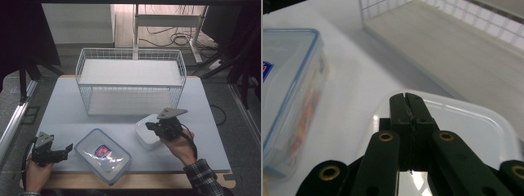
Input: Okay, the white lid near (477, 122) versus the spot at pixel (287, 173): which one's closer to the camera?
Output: The spot at pixel (287, 173)
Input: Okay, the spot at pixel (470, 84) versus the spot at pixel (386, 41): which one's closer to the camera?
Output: The spot at pixel (470, 84)
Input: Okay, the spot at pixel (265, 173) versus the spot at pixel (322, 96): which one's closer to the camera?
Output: The spot at pixel (265, 173)
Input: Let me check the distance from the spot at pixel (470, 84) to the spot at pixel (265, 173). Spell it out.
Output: Twenty-six centimetres
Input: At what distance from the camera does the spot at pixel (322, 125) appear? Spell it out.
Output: Twenty-three centimetres
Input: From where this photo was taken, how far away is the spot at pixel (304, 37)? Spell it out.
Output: Twenty-three centimetres
